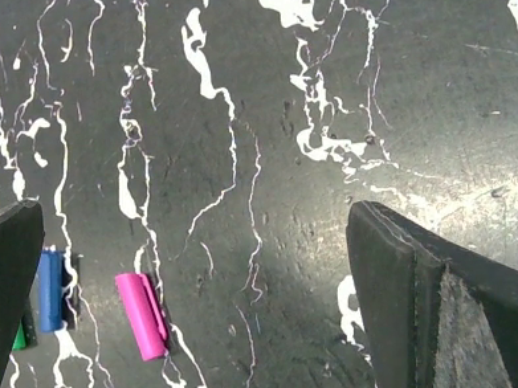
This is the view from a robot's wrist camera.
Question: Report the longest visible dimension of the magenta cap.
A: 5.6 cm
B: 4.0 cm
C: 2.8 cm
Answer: B

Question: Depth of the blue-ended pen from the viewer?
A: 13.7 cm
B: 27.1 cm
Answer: B

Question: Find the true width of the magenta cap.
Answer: 1.5 cm

